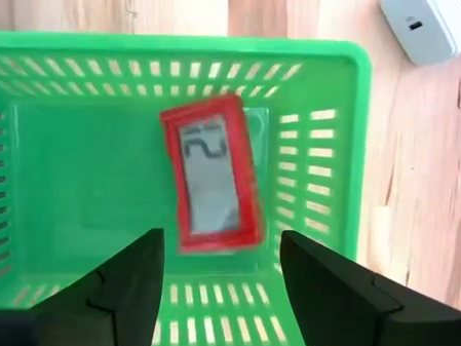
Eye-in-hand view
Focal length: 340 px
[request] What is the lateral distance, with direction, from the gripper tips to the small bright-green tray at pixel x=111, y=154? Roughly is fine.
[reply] The lateral move that lines the hand up with the small bright-green tray at pixel x=111, y=154 is 5 centimeters left.
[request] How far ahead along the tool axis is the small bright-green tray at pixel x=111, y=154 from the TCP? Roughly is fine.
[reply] The approach depth from the fingertips to the small bright-green tray at pixel x=111, y=154 is about 6 centimeters.
